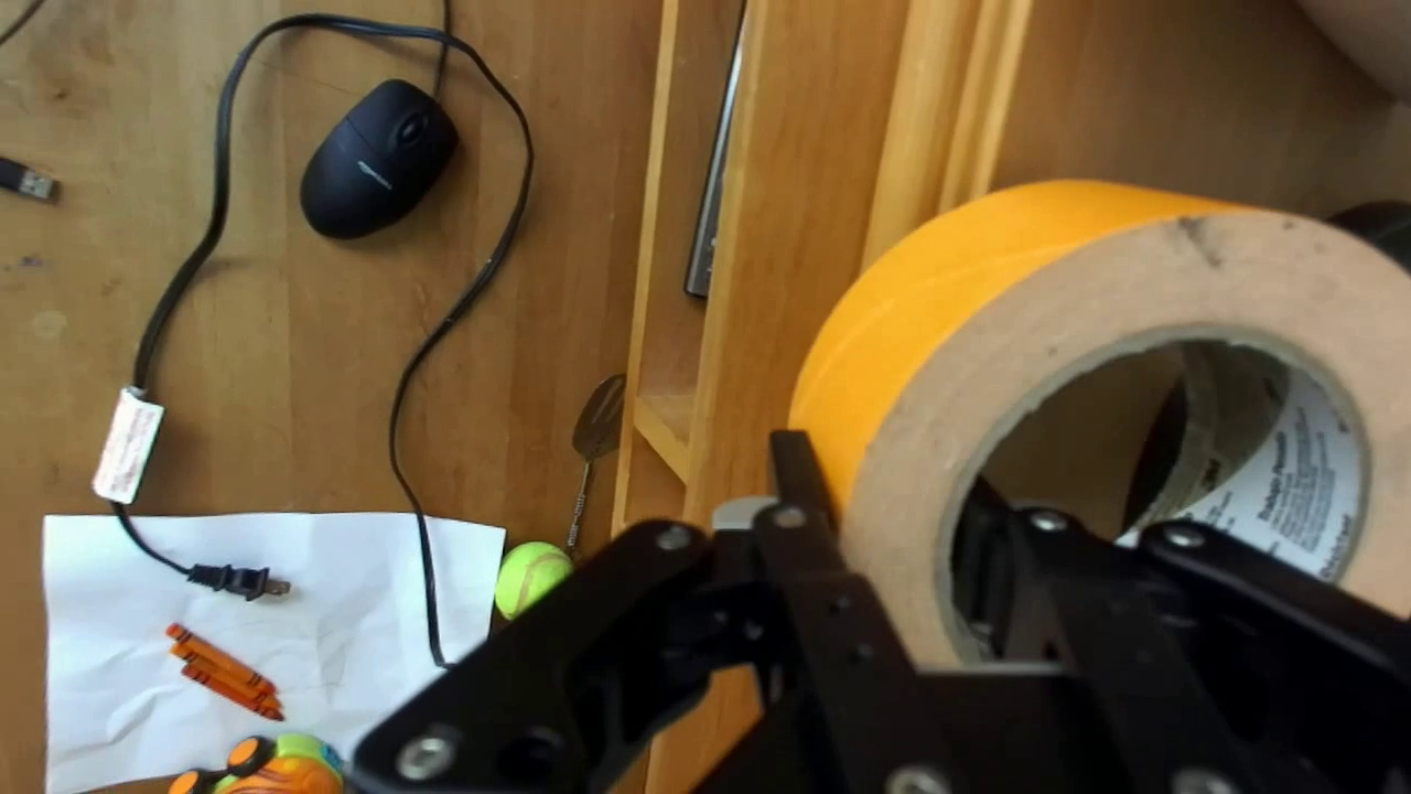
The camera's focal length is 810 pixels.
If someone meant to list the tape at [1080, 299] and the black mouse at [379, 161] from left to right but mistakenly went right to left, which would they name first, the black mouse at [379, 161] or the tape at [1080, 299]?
the tape
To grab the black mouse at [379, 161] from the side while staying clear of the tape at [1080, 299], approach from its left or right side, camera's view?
left
